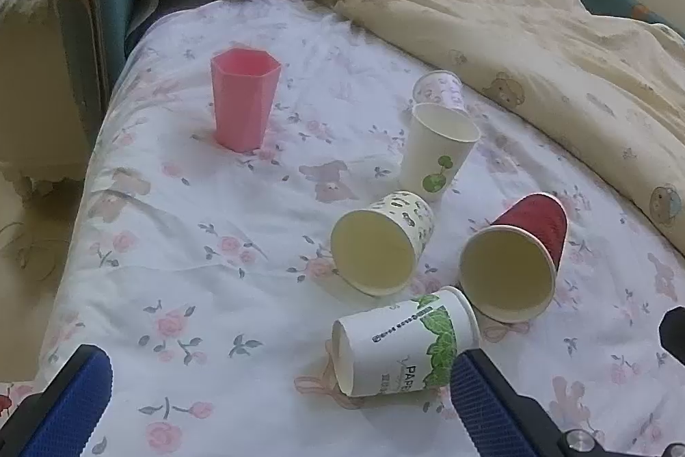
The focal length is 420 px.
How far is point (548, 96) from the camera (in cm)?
48.0
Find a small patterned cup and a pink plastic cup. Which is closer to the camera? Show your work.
Small patterned cup: pixel (438, 89), depth ≈ 47.4 cm
Pink plastic cup: pixel (244, 99), depth ≈ 38.2 cm
Compare the depths: 38.2 < 47.4
Closer: pink plastic cup
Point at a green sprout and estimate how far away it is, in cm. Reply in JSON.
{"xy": [434, 183], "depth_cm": 38.5}
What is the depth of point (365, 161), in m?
0.435
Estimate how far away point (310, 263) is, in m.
0.337
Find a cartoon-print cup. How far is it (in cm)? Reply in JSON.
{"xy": [382, 241], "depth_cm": 29.3}
